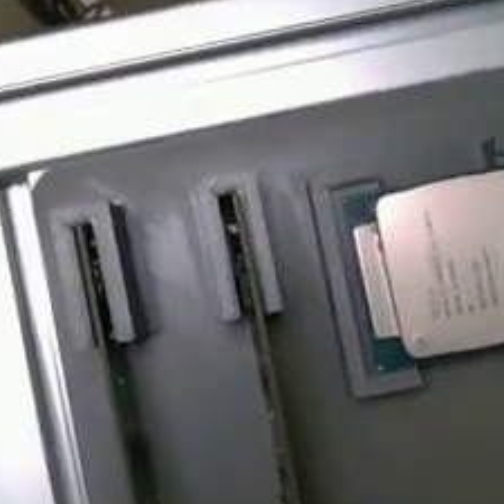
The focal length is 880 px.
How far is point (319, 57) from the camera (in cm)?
24.1
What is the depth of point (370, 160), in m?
0.23
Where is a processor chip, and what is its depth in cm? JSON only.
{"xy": [464, 267], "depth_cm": 21.7}
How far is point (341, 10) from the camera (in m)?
0.24
